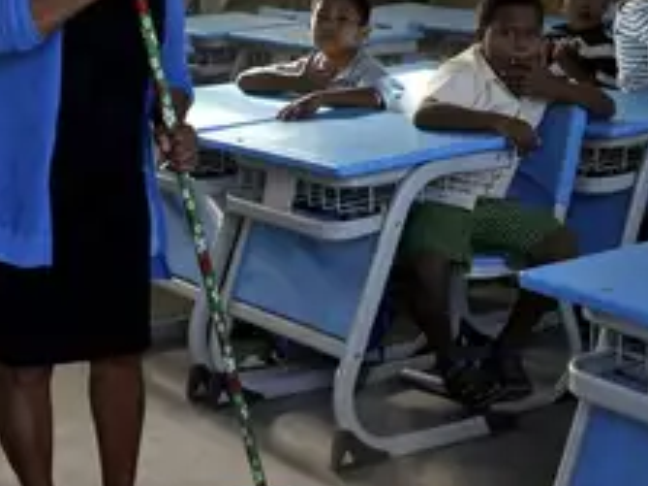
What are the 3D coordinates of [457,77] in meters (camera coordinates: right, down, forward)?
(0.29, -0.36, 3.61)

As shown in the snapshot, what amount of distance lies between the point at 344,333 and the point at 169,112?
2.89 ft

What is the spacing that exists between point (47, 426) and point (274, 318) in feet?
3.00

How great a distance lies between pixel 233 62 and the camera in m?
6.04

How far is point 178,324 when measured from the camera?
440cm

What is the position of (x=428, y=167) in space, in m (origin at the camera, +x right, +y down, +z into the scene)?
(0.21, -0.15, 3.36)

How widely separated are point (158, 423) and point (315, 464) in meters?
0.42

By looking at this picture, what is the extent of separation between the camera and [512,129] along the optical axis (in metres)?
3.47

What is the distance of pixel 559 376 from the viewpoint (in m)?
4.06

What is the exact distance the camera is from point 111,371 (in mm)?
2875

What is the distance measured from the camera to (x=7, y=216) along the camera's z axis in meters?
2.59

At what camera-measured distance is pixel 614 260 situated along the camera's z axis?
229 cm

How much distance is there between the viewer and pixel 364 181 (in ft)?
10.6

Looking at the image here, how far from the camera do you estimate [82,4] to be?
2.45 meters

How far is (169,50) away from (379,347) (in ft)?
4.07

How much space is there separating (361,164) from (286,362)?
98 centimetres

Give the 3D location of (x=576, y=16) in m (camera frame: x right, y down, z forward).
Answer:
(0.84, -0.76, 5.45)

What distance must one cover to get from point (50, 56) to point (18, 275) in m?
0.36
